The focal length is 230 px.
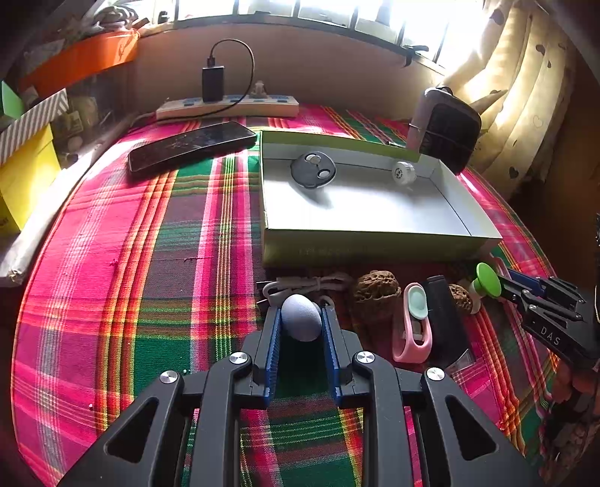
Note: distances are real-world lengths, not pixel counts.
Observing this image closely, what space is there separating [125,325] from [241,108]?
0.363 meters

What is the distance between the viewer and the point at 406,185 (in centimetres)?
25.3

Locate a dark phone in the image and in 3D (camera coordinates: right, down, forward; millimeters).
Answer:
(191,146), at (-125, -125, 225)

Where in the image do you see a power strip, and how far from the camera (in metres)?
(269,108), 0.336 metres

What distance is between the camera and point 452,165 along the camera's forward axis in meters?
0.288

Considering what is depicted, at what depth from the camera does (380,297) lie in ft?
0.405

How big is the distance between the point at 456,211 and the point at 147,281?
0.325m

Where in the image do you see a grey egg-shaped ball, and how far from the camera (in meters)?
(302, 321), 0.109 meters

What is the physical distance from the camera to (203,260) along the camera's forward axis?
148mm

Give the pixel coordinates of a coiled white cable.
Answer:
(300,286)

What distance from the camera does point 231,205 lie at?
18.6cm

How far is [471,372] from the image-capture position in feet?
0.388

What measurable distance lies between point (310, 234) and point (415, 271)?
3.86 inches

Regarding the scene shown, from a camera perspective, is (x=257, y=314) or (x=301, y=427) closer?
(x=301, y=427)

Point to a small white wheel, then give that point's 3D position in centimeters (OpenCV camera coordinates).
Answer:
(404, 172), at (11.9, -9.3, 23.3)

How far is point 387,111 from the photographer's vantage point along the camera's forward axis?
0.511 metres

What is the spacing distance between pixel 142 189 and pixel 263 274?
15.7cm

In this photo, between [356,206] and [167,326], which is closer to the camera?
[167,326]

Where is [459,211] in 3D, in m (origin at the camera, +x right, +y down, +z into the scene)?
(0.198, -0.054, 0.234)

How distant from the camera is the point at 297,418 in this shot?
97 mm

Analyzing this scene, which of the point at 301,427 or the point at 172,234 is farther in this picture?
the point at 172,234

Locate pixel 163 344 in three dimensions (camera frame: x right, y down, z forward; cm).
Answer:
(-7.8, 5.1, 10.8)

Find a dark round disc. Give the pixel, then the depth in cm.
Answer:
[313, 169], 20.5 cm
